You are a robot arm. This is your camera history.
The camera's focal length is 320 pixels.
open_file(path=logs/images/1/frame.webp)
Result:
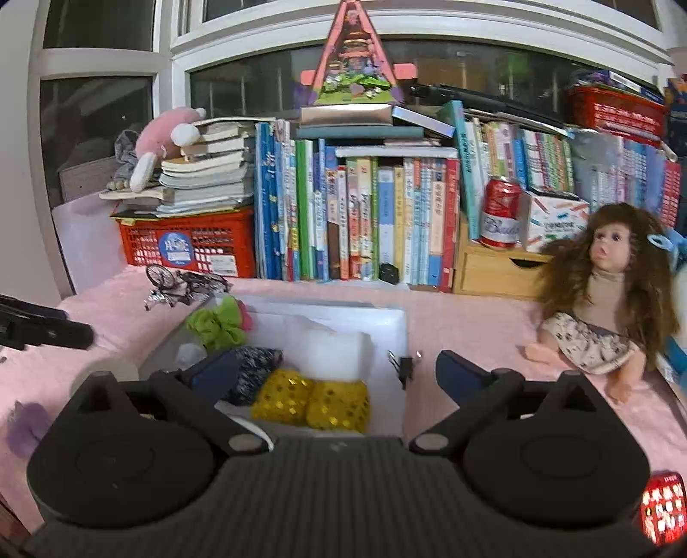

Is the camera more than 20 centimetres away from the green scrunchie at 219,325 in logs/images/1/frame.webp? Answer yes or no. yes
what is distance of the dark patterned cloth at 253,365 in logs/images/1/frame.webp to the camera That's 33.0 centimetres.
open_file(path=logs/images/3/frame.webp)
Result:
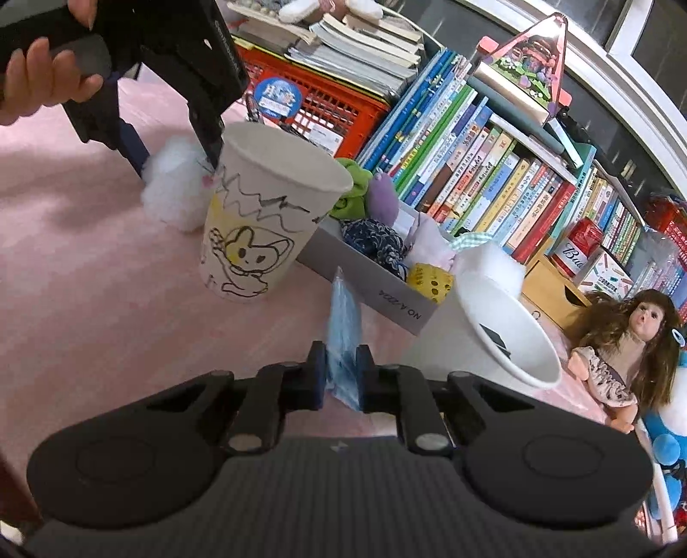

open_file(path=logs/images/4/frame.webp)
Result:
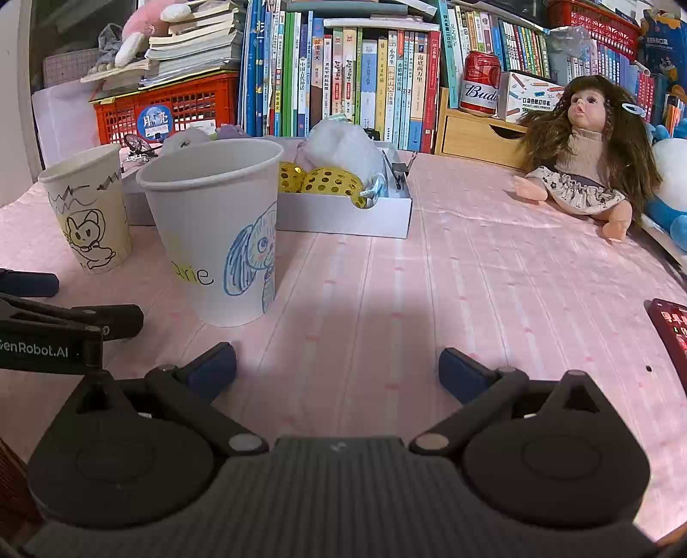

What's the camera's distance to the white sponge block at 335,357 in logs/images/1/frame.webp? The camera is 28.8 centimetres from the white sponge block at 335,357 in logs/images/1/frame.webp.
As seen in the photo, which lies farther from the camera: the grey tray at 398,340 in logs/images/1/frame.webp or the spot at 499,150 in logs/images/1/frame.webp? The spot at 499,150 in logs/images/1/frame.webp is further.
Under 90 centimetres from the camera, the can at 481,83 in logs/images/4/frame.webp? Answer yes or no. yes
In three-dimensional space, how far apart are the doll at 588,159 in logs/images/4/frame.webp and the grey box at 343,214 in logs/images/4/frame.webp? That's roughly 36.7 centimetres.
